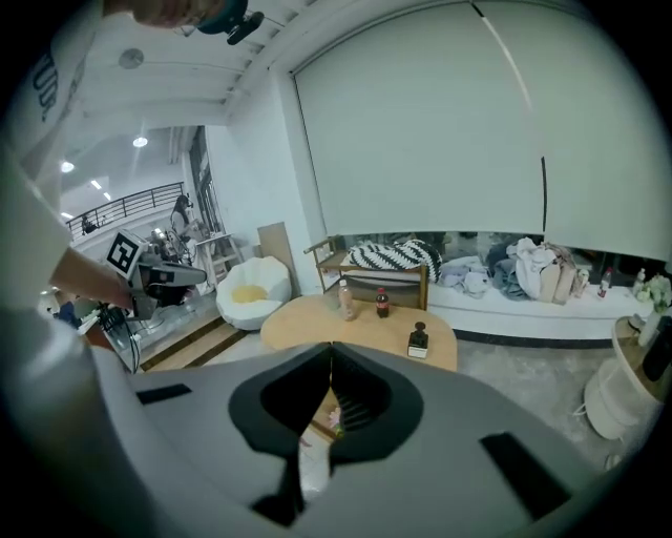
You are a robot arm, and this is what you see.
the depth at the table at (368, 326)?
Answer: About 0.74 m.
